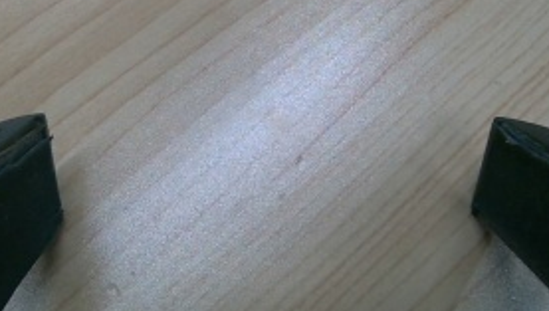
**depth of the pale wooden tabletop at column 244, row 54
Report lengths in centimeters. No need to be exact. Format: JSON**
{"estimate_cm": 11}

**Next, the distance between the point at column 84, row 82 and the point at column 197, row 56. Report lengths in centimeters. No need to be exact. Format: JSON**
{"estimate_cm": 3}

**The point at column 460, row 310 — depth? Report lengths in centimeters. No need to be exact. Format: JSON**
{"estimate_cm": 10}

**Let me know the depth of the point at column 197, row 56. Report lengths in centimeters. No need to be exact. Format: JSON**
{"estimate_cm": 11}

**From this vantage point, how far off is the point at column 84, row 82? Report lengths in centimeters. No need to be exact. Format: JSON**
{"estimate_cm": 11}

**How far from the camera would you say the point at column 104, row 175 is? Report lengths in centimeters. No need to be exact. Format: JSON**
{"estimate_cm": 10}

**depth of the point at column 121, row 153
Report lengths in centimeters. No need to be exact. Format: JSON**
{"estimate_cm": 10}

**Give me the depth of the point at column 401, row 109. Report lengths in centimeters. No need to be exact. Format: JSON**
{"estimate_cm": 11}

